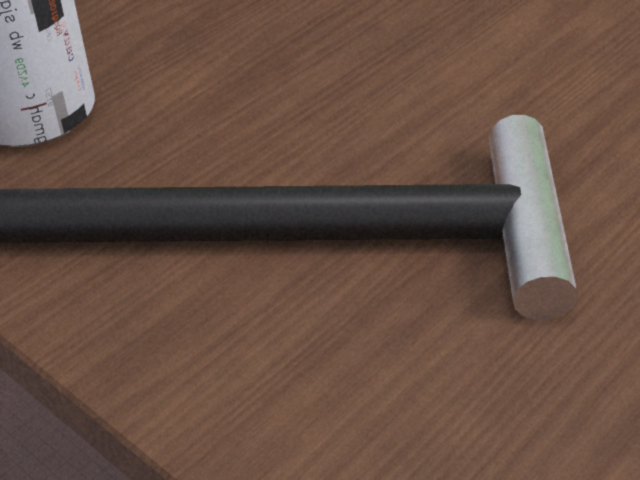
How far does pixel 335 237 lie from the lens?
0.483 m

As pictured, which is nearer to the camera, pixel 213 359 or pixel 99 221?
pixel 213 359

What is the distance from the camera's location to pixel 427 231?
1.567 feet

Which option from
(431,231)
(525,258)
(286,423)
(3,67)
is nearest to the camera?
(286,423)

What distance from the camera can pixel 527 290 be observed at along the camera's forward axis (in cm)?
44.1

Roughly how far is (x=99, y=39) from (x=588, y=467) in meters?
0.382

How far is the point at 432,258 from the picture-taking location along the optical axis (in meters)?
0.483

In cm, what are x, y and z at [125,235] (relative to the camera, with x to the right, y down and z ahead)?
(-8.8, -0.2, 48.4)

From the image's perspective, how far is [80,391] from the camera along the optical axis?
433mm

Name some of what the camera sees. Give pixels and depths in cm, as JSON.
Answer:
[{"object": "hammer", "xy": [336, 215], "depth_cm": 47.6}]

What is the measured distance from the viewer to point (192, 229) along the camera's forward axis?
480mm

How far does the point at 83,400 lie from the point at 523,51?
0.321 metres

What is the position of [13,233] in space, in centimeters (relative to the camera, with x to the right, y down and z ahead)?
(-13.9, -0.3, 48.4)

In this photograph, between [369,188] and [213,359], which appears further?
[369,188]

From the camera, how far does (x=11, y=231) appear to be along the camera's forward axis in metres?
0.484

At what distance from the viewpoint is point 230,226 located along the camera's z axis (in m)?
0.479

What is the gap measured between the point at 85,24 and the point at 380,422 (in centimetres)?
34.1

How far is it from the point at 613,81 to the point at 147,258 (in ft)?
0.891
